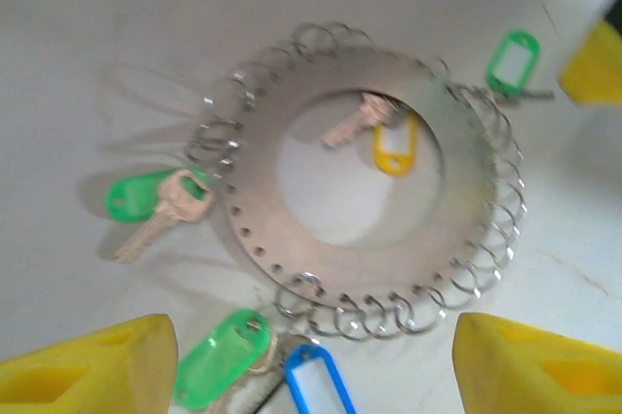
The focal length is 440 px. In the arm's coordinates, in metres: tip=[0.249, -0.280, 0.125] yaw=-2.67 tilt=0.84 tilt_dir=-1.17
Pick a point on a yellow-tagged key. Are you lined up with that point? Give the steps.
Yellow-tagged key: at (385, 136)
Where the gripper would land if lowered straight down: (296, 344)
Offset right in the picture ≈ 0.047 m
Offset up in the picture ≈ 0.103 m
Picture right, in the arm's axes = (cos(yaw), sin(yaw)) = (cos(-2.67), sin(-2.67)) = (-0.891, -0.454)
Picture up, in the arm's axes = (-sin(yaw), cos(yaw)) = (0.454, -0.891)
Move = offset right × picture right + offset up × picture up = 0.047 × (-0.891, -0.454) + 0.103 × (0.454, -0.891) = (0.005, -0.113) m
Goal = tip + move = (0.249, -0.280) + (0.005, -0.113) = (0.254, -0.393) m
Distance to move = √(0.005² + (-0.113)²) = 0.113 m
Lined up (within 0.02 m)? 0.113 ≥ 0.02, so no
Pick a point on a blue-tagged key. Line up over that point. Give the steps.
Blue-tagged key: at (324, 403)
Where the gripper would land if lowered straight down: (296, 344)
Offset right in the picture ≈ 0.012 m
Offset up in the picture ≈ -0.023 m
Picture right, in the arm's axes = (cos(yaw), sin(yaw)) = (cos(-2.67), sin(-2.67)) = (-0.891, -0.454)
Picture up, in the arm's axes = (-sin(yaw), cos(yaw)) = (0.454, -0.891)
Move = offset right × picture right + offset up × picture up = 0.012 × (-0.891, -0.454) + (-0.023) × (0.454, -0.891) = (-0.021, 0.015) m
Goal = tip + move = (0.249, -0.280) + (-0.021, 0.015) = (0.228, -0.265) m
Distance to move = √((-0.021)² + 0.015²) = 0.026 m
Lined up to begin with (within 0.02 m)? 0.026 ≥ 0.02, so no
